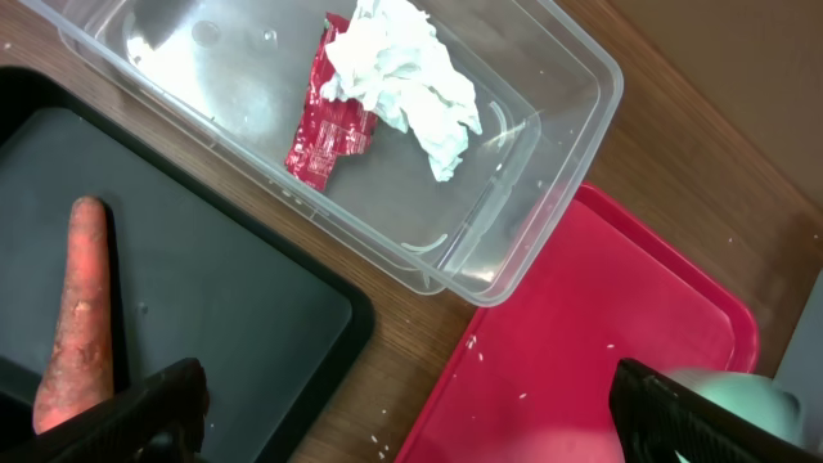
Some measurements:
Operator: Which side edge of the image does the carrot fail to be nearer to than the red snack wrapper, right or left?
a. right b. left
Robot: a
Operator: A mislabeled point sits on the white tissue although it was supposed to mark the carrot. Is the mistake an offset to the right or left?
a. right b. left
Robot: a
Operator: If a level laser beam moves downward across the image from its top, which of the carrot or the white tissue does it cross first?
a. the carrot b. the white tissue
Robot: b
Operator: In the camera view, which side of the red snack wrapper, right or left, faces away from the gripper?
a. right b. left
Robot: b
